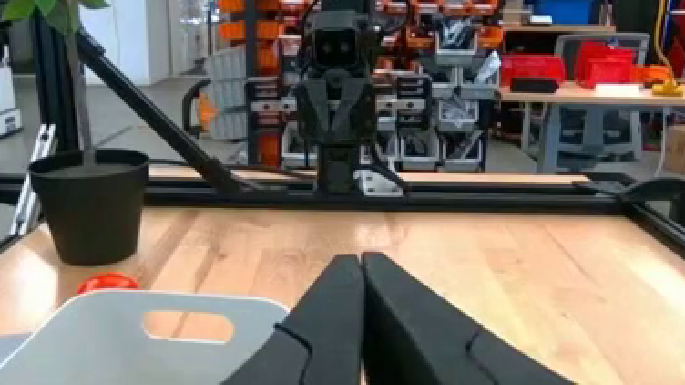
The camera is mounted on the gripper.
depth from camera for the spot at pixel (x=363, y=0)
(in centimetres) 62.1 centimetres
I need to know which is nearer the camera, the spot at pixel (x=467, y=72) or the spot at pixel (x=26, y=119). The spot at pixel (x=467, y=72)
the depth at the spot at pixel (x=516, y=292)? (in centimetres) 57.5 centimetres
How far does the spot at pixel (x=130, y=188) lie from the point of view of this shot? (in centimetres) 59.6 centimetres
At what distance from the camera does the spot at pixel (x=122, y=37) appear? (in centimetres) 501.2 centimetres
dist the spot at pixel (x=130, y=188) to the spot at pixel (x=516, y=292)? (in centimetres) 39.6 centimetres
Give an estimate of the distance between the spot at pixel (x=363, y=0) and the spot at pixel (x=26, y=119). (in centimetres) 489.2 centimetres
